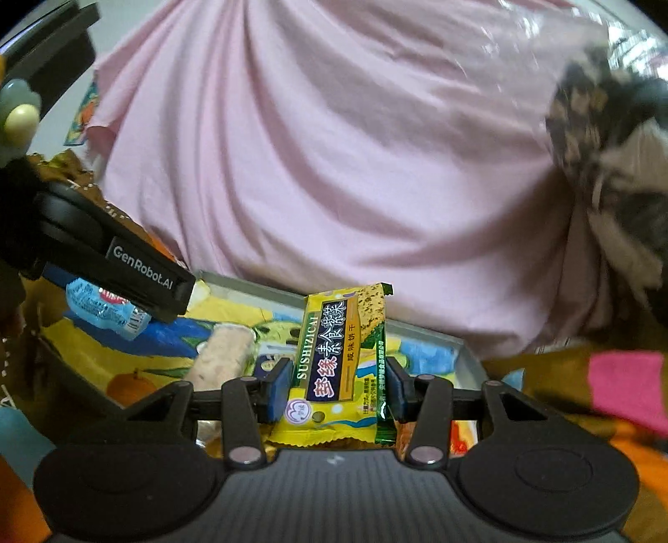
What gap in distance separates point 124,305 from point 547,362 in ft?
1.14

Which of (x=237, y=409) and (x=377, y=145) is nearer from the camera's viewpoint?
(x=237, y=409)

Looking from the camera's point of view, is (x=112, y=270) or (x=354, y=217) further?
(x=354, y=217)

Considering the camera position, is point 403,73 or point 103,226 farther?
point 403,73

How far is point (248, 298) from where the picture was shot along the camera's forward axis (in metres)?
0.38

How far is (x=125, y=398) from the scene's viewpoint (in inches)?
5.68

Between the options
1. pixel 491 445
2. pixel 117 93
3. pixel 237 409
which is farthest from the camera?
pixel 117 93

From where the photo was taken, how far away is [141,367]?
0.706 feet

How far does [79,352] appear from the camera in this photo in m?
0.17

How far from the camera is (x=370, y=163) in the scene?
39.5cm

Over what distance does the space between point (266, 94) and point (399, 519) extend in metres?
0.51

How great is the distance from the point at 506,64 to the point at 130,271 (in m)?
0.52

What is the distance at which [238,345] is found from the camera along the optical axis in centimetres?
23.4

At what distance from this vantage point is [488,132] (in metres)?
0.39

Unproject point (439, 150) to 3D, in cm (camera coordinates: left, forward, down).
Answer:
(-14.8, 40.1, -20.3)

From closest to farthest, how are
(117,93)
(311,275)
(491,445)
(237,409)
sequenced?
(491,445)
(237,409)
(311,275)
(117,93)

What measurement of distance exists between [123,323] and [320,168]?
0.31 metres

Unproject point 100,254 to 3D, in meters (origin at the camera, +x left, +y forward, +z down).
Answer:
(0.083, 0.085, -0.013)

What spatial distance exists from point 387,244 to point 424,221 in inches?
2.24

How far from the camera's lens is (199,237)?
377mm

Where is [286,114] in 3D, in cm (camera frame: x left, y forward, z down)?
(7.4, 39.6, -25.6)

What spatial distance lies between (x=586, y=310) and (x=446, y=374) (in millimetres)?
238

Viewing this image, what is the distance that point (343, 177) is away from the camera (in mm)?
387
